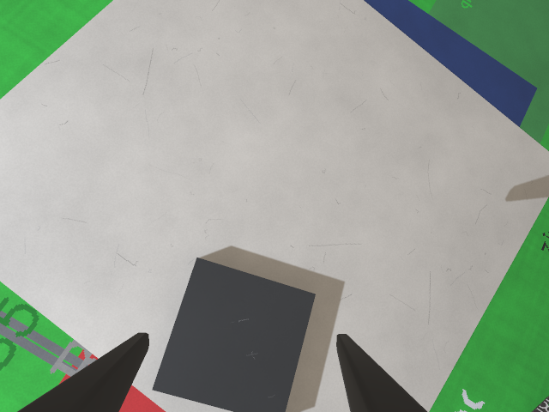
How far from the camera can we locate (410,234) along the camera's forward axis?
23.0cm

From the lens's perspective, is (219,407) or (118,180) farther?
(118,180)

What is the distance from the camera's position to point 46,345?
186 millimetres

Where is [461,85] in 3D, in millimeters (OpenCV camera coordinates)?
(118, -76, 257)

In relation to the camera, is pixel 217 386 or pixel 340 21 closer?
pixel 217 386

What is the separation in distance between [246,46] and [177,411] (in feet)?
0.64

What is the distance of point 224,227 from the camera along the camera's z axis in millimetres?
212

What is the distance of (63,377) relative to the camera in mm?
185

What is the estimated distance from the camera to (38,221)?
196 millimetres

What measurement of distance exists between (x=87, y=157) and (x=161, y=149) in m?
0.04

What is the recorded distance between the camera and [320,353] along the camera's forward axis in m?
0.21

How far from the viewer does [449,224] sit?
0.24 meters

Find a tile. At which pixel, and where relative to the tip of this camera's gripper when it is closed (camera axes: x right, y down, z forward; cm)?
(235,341), offset (-0.9, 2.3, 6.9)

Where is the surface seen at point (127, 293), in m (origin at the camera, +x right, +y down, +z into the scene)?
(-0.071, 0.042, 0.197)

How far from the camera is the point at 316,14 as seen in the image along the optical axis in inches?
9.77

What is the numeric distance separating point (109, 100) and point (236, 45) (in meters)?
0.08

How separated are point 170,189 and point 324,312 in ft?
0.34

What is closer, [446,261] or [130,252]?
[130,252]
